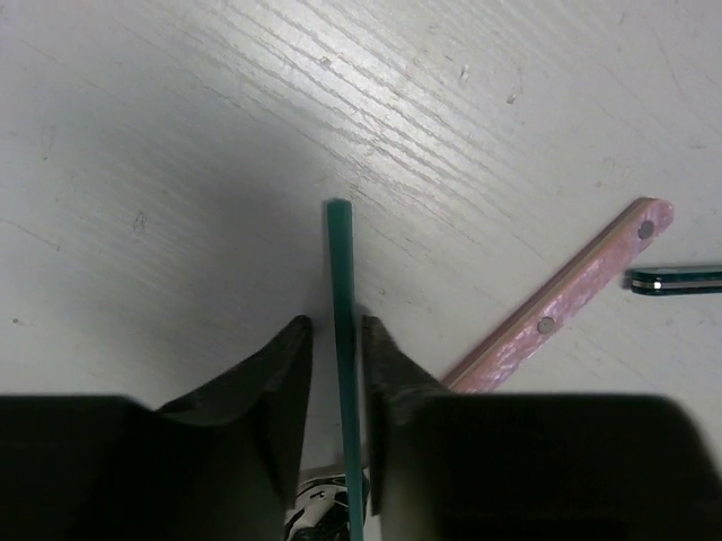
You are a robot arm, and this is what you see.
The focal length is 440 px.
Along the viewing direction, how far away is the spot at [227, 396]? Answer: Approx. 8.3 centimeters
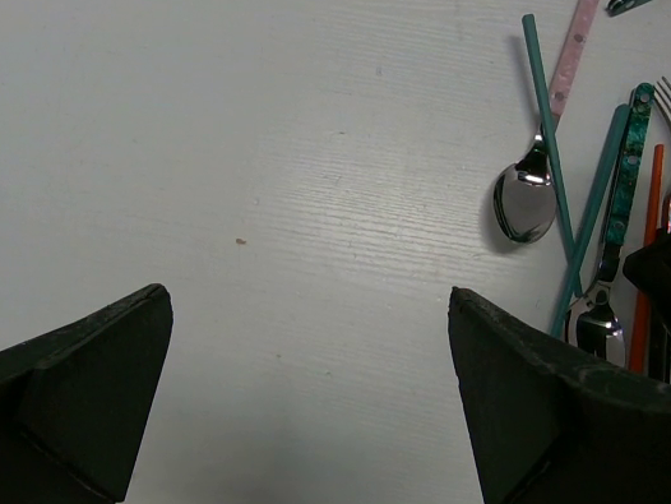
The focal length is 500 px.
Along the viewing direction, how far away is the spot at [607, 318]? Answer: Approx. 30.7 centimeters
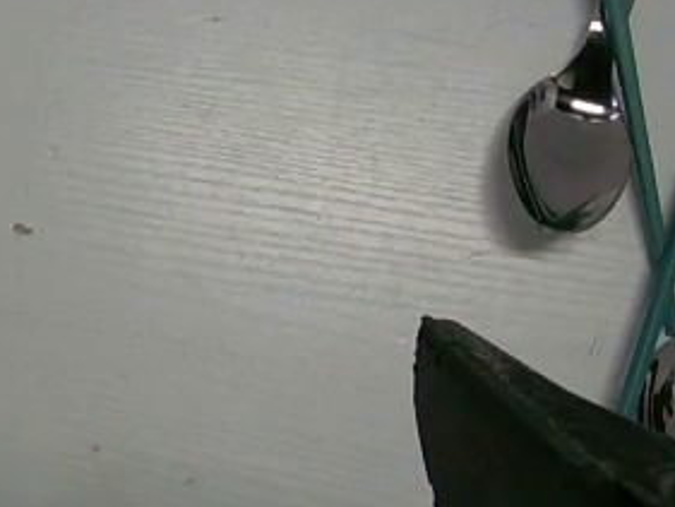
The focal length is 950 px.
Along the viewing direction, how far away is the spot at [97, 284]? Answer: Approx. 31.9 centimeters
